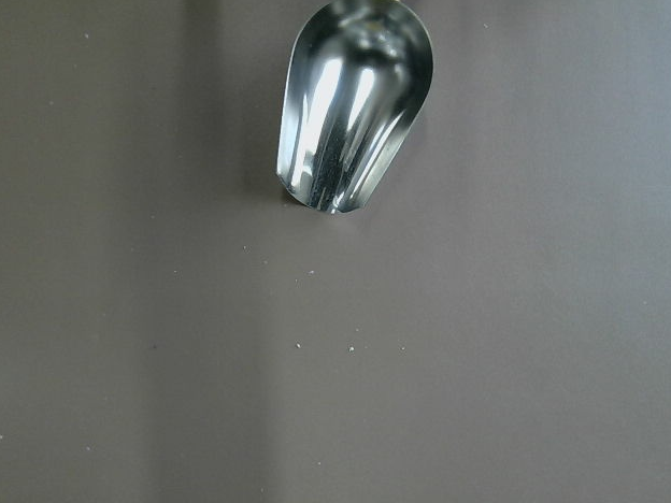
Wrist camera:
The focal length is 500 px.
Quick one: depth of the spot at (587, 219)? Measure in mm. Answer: 370 mm.
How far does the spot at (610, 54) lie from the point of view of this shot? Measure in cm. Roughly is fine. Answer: 37 cm.
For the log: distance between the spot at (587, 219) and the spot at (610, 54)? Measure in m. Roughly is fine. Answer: 0.13 m.
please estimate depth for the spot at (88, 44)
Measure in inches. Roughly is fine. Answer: 15 in.
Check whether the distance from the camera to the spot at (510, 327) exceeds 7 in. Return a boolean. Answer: True
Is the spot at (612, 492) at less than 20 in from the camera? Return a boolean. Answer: True
